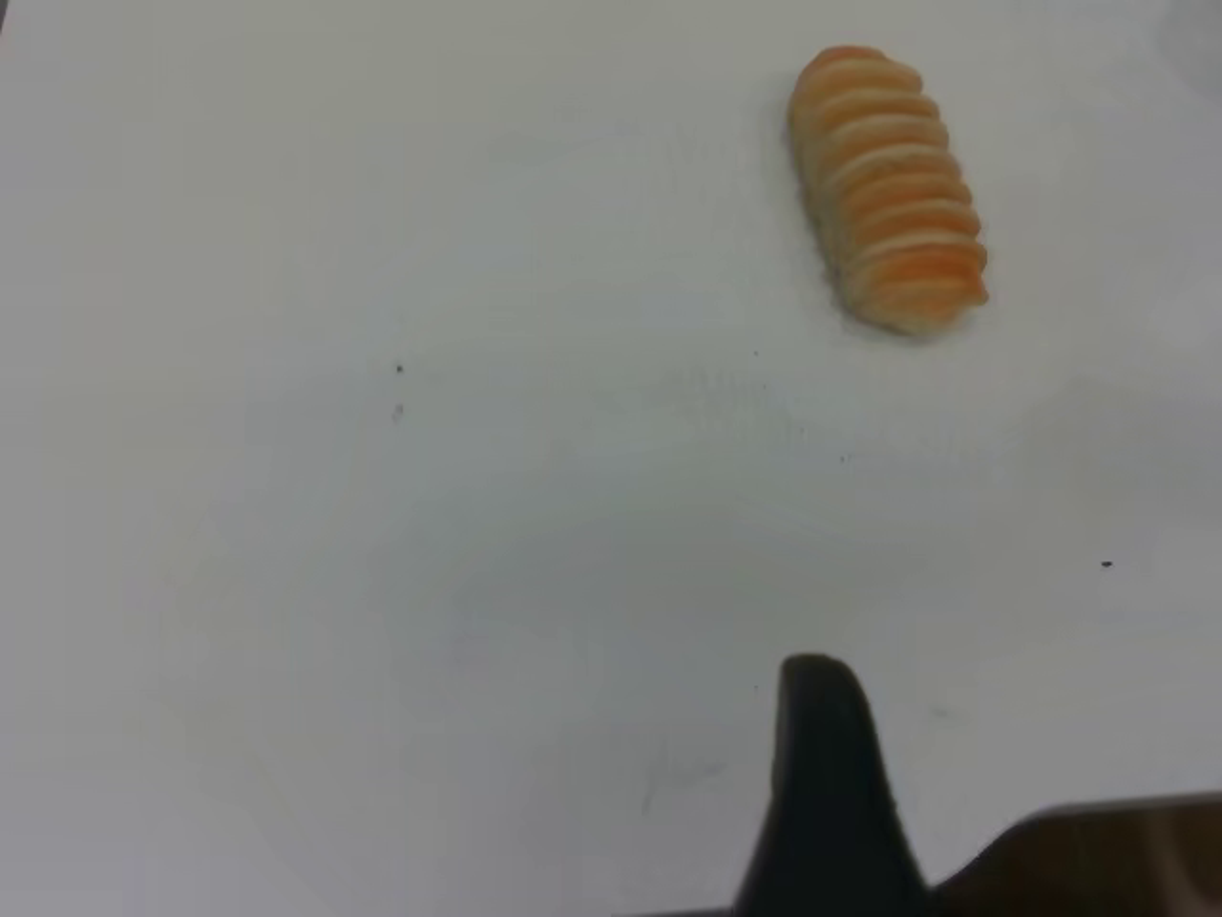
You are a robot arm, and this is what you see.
check: width of the striped orange bread < 12 centimeters? (yes/no)
Yes.
Estimate the camera's range to the striped orange bread. I need it in cm. Tell me briefly.
The camera is 48.7 centimeters from the striped orange bread.
